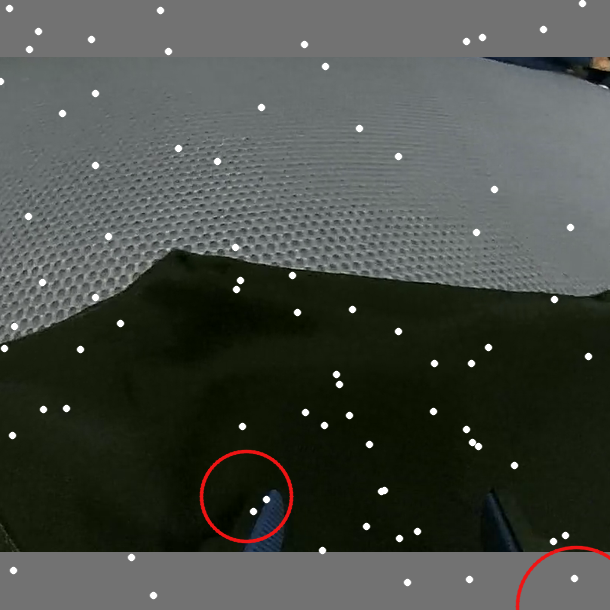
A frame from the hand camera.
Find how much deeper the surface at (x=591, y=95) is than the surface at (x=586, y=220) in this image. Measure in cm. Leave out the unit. 17.7
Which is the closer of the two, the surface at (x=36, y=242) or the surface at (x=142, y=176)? surface at (x=36, y=242)
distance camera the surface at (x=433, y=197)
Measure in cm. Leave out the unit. 26.3
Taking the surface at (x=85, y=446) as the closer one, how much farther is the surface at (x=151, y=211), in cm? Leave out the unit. 8.7
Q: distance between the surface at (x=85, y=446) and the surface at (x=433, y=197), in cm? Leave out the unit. 22.3
